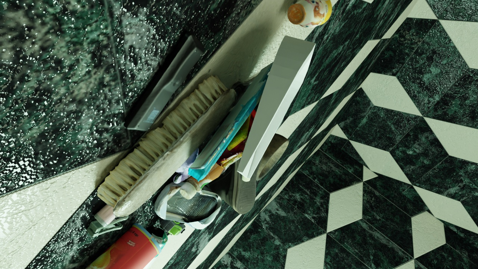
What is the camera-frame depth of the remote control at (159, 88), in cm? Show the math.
Edge pixels: (197, 39), (131, 130)
True size across the line of sight ≈ 15.0 cm
Apparent size = √((197 − 131)² + (130 − 39)²) = 112 px
Focal length ≈ 340 px
Distance = focal length × true size ÷ apparent size = 340 × 15.0 ÷ 112 = 45.5 cm
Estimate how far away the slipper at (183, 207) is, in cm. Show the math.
Edge pixels: (158, 195), (216, 216)
True size across the line of sight ≈ 14.9 cm
Apparent size = √((216 − 158)² + (216 − 195)²) = 62 px
Distance = focal length × true size ÷ apparent size = 340 × 14.9 ÷ 62 = 81.7 cm
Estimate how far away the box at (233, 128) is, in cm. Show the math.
Edge pixels: (271, 65), (191, 176)
True size across the line of sight ≈ 23.7 cm
Apparent size = √((271 − 191)² + (176 − 65)²) = 137 px
Distance = focal length × true size ÷ apparent size = 340 × 23.7 ÷ 137 = 58.8 cm
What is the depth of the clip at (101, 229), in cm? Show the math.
Edge pixels: (86, 230), (128, 218)
True size across the line of sight ≈ 7.4 cm
Apparent size = √((128 − 86)² + (230 − 218)²) = 44 px
Distance = focal length × true size ÷ apparent size = 340 × 7.4 ÷ 44 = 57.2 cm
